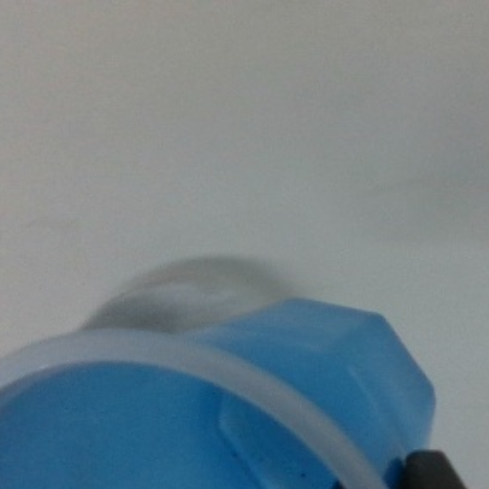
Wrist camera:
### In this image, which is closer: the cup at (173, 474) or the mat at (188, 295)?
cup

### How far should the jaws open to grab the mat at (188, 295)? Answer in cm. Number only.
2.2

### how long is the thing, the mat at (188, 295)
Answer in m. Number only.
0.064

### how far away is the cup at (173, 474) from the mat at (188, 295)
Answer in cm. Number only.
7.4

